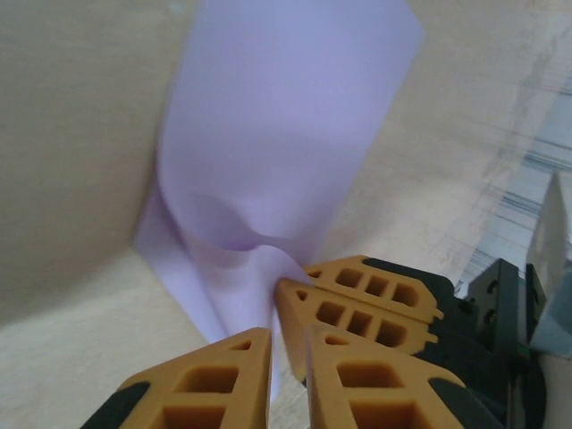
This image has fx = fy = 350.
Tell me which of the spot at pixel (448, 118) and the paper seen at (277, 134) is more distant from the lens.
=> The spot at pixel (448, 118)
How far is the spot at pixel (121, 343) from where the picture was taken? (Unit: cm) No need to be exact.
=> 11 centimetres
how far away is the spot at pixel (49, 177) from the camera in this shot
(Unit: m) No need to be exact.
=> 0.07 metres
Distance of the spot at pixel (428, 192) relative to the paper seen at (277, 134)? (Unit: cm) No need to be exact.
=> 18 centimetres
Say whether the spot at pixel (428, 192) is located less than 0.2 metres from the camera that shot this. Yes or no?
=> No
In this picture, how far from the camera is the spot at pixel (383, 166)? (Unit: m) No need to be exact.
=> 0.19 metres
